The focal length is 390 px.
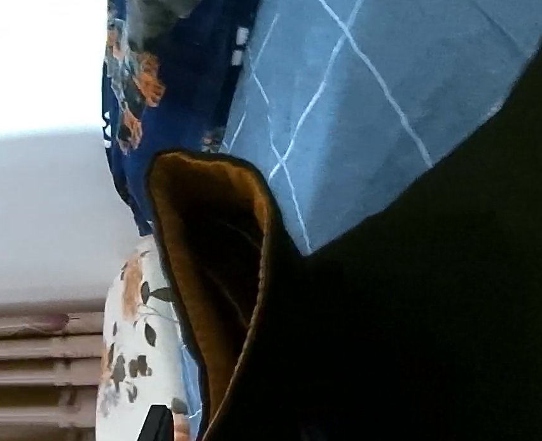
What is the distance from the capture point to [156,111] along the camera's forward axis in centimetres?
47.1

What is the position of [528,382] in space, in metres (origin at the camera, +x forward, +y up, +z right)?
(0.099, -0.045, 0.085)

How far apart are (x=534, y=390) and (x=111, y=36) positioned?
0.612 metres

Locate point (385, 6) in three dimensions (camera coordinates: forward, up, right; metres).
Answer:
(0.188, 0.122, 0.064)

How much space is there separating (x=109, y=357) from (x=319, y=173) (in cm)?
87.9

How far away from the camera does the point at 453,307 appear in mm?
135

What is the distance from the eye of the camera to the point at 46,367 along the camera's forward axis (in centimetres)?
100.9

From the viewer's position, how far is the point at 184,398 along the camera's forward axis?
0.701 metres

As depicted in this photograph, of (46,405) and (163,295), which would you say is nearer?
(163,295)

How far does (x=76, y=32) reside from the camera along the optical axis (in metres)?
0.515

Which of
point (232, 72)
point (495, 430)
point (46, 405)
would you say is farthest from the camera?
point (46, 405)

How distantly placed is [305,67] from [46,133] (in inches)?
22.89

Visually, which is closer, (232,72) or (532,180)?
(532,180)

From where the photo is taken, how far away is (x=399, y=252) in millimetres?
169

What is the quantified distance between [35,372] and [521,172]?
127.0 cm

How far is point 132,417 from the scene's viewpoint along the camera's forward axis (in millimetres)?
763

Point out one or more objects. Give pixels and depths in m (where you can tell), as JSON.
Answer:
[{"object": "waistband", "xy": [207, 264]}, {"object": "floral pillow", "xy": [136, 360], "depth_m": 0.807}]

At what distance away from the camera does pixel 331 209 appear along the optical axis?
245mm
